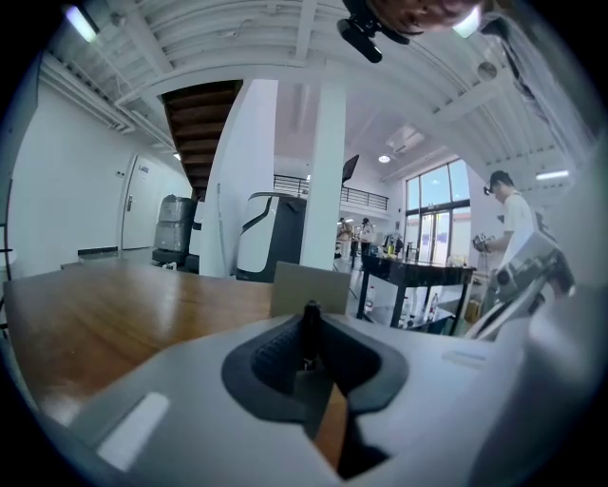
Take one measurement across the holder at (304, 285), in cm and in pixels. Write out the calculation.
Physical span ~ 7.8 cm
Edge pixels: (272, 288), (347, 300)
Span in the image = sqrt((347 - 272)**2 + (300 - 288)**2) = 76 px
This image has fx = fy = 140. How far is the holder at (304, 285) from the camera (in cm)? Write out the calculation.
Depth = focal length * physical span / span in the image = 140 * 7.8 / 76 = 14.4 cm
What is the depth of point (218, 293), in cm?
37.3
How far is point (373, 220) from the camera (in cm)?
687.0
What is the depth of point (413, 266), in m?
0.715
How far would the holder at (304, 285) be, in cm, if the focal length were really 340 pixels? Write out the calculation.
Depth = focal length * physical span / span in the image = 340 * 7.8 / 76 = 34.9 cm
